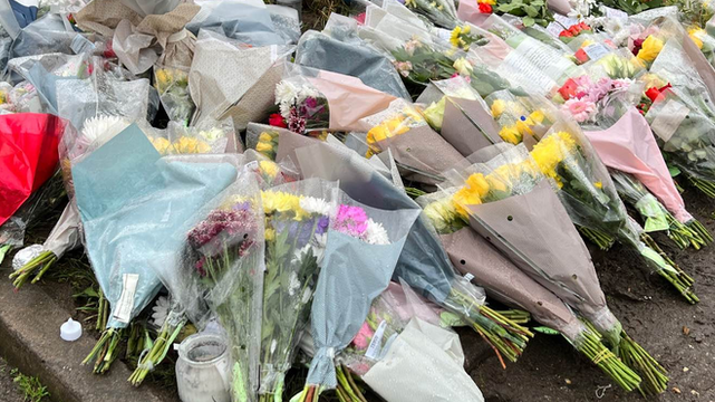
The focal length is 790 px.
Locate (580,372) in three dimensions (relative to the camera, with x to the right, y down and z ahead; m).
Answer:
(0.64, 0.50, 2.36)

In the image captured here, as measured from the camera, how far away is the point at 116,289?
220 cm

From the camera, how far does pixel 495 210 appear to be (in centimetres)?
231

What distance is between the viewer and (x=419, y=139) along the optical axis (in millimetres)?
2685

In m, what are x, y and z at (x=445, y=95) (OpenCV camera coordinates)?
(0.32, -0.38, 2.87)

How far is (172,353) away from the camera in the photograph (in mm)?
2221

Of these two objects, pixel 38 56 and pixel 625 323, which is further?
pixel 38 56

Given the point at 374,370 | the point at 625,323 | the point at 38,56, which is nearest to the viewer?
the point at 374,370

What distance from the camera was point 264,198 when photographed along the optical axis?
7.43 feet

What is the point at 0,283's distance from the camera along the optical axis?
241 centimetres

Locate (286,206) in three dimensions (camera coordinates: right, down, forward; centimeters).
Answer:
(-20, 1, 224)

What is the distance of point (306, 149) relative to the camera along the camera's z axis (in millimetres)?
2436

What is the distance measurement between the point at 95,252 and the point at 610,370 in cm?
150

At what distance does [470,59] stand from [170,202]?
4.79 feet

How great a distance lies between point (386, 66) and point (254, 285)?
1351 mm

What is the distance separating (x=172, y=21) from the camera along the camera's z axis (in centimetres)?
309

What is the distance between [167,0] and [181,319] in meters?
1.44

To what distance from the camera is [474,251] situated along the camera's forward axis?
237 cm

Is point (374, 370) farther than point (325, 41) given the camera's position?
No

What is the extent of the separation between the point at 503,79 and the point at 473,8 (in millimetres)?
814

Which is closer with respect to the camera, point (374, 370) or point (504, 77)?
point (374, 370)

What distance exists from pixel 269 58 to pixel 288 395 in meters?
1.37

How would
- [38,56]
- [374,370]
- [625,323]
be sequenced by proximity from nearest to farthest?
[374,370], [625,323], [38,56]
